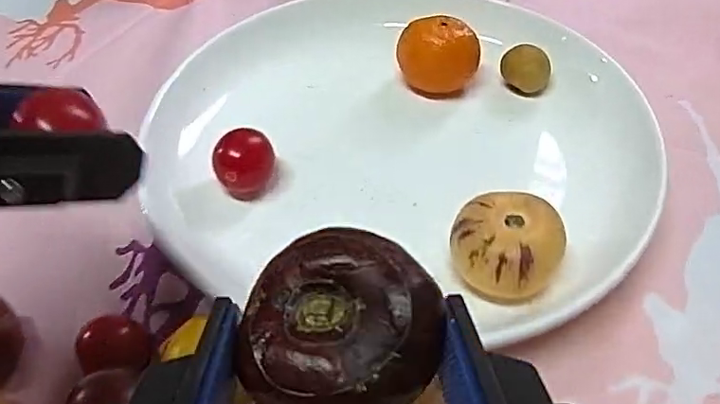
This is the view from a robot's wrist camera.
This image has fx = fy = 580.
To push the small tan round fruit near (505, 237) off the farther of the photo's left and right edges, which side of it do I poke, left or right?
=> Right.
In which direction, leftward or rightward from the camera, would a sideways sweep of the small tan round fruit near (505, 237) bring it into contact with the dark wrinkled fruit near (342, 331)?
=> Leftward.
If a sensor reports each object's distance from the lens in meters, which reading would be lower, the small tan round fruit near (505, 237) or the dark wrinkled fruit near (342, 331)?
=> The dark wrinkled fruit.
